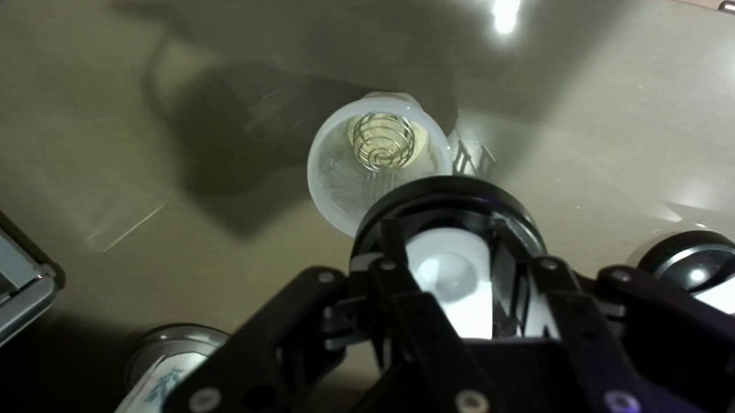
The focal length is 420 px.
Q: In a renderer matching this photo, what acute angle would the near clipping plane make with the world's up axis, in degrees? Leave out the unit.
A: 66
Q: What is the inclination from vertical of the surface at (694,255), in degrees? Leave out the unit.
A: 61
